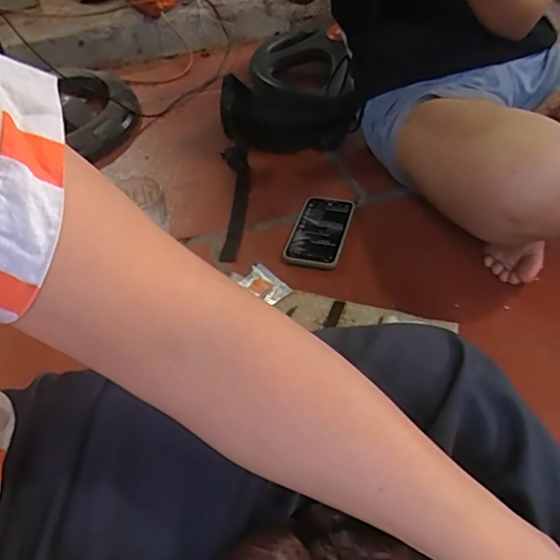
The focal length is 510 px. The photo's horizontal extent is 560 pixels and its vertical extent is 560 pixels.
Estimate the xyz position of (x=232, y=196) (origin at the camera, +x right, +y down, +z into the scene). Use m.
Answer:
(-0.085, -0.148, 0.910)

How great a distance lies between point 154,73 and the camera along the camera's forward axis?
124.1 cm

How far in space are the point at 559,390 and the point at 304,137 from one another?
61.3cm

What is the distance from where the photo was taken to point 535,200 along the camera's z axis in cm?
51.3

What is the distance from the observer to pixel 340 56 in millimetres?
1034

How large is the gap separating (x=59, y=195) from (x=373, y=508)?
19.3 cm

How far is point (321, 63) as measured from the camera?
1.110 metres

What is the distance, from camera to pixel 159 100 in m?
1.100

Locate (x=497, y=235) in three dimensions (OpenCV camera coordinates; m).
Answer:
(0.251, -0.052, 0.590)

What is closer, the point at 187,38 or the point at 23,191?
the point at 23,191

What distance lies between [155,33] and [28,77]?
120.9 centimetres

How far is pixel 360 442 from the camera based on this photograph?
9.28 inches

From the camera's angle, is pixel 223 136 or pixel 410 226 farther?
pixel 223 136

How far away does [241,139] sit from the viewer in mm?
905

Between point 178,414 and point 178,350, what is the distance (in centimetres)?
4.2

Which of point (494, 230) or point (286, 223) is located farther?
point (286, 223)

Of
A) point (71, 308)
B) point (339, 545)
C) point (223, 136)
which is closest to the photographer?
point (71, 308)

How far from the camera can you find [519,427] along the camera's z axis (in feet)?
1.061

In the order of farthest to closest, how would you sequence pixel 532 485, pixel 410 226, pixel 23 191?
pixel 410 226
pixel 532 485
pixel 23 191

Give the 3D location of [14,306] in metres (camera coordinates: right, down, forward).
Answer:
(-0.101, 0.010, 0.194)

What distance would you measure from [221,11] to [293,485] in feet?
4.400

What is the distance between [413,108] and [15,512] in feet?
2.289

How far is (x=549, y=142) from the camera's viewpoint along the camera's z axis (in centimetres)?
53.1
